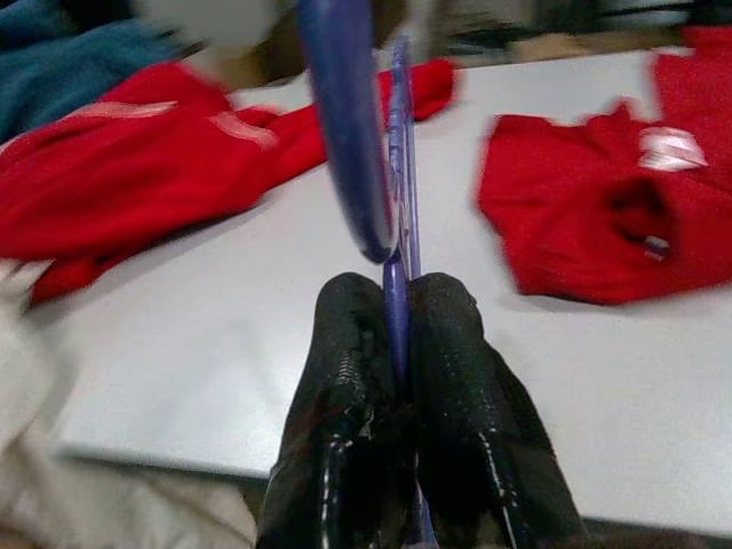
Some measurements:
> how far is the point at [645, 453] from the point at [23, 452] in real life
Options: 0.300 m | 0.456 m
0.300 m
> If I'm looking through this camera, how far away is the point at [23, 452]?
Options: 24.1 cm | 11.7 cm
24.1 cm
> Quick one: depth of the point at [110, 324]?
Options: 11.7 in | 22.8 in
11.7 in
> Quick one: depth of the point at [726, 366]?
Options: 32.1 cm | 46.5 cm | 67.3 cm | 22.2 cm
22.2 cm
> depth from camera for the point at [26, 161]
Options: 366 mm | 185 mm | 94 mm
366 mm
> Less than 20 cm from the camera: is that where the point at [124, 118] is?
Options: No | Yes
No
